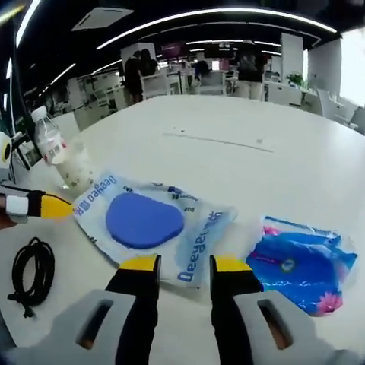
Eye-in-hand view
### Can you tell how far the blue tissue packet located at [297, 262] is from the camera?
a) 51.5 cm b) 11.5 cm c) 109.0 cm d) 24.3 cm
b

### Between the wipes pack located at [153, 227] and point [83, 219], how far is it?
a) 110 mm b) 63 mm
a

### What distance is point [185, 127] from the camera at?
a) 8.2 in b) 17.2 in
b

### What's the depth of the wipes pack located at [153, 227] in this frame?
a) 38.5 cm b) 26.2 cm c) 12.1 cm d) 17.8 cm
d

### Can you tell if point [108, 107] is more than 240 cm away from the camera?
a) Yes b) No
a

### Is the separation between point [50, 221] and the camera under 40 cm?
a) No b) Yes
b

